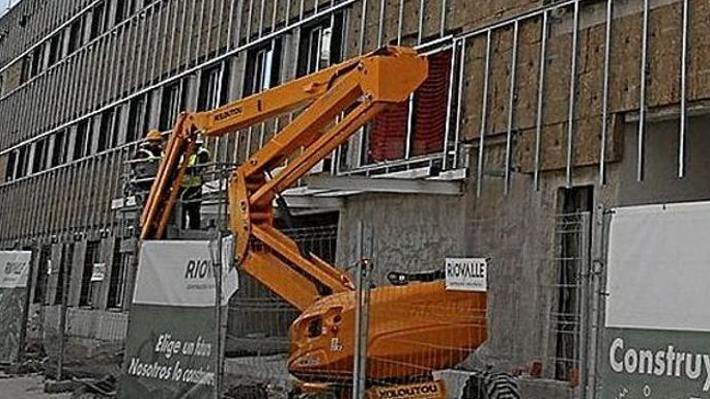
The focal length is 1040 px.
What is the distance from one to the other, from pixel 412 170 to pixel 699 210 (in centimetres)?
950

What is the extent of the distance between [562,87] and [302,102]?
10.1ft

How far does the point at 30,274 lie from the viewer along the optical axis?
53.2 ft

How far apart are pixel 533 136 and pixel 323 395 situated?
4.46 meters

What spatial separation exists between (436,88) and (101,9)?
63.6ft

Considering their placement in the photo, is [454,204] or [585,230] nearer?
[585,230]

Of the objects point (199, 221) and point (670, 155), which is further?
point (199, 221)

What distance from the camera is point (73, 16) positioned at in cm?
3364

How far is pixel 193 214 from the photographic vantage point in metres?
14.2

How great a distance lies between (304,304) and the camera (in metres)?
11.0

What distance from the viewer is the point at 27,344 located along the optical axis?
17.3 metres

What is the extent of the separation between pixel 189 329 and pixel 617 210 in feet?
18.8

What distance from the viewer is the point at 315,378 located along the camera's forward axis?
1001 centimetres

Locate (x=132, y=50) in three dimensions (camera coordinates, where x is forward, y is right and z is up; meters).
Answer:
(27.52, -5.94, 3.98)

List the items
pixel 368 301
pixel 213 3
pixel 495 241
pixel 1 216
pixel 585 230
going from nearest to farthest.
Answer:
pixel 585 230
pixel 368 301
pixel 495 241
pixel 213 3
pixel 1 216

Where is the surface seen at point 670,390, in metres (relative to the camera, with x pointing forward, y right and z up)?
(5.58, 1.68, -1.02)

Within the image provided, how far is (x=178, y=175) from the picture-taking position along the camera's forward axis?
13.8 metres

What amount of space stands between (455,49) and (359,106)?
131 inches

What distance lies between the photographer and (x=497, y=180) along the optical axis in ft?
43.5

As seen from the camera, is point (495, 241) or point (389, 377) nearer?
point (389, 377)

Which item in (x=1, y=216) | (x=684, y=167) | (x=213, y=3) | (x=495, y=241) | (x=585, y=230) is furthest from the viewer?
(x=1, y=216)

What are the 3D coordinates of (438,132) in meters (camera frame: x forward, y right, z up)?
(14.62, 1.18, 0.95)

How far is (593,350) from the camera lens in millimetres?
6423
